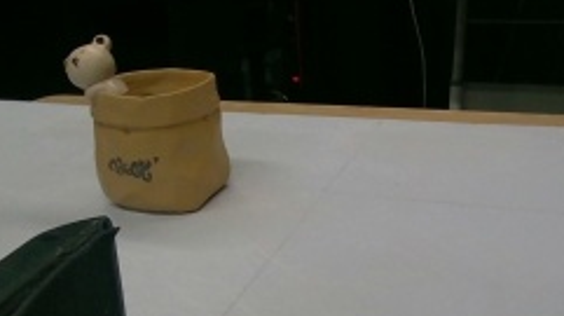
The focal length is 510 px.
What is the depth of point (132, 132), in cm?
29.6
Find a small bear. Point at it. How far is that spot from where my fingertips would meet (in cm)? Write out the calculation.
Where the fingertips would meet: at (366, 249), depth: about 11.2 cm
Small bear: at (92, 69), depth: about 28.9 cm
Forward = object depth - fingertip depth = 28.9 - 11.2 = 17.7 cm
Right of the fingertips: about -14.3 cm
Down from the fingertips: about -9.3 cm
Straight-line distance = sqrt(forward^2 + right^2 + down^2) = sqrt(17.7^2 + (-14.3)^2 + (-9.3)^2) = 24.6 cm
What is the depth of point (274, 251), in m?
0.277
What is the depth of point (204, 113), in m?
0.307
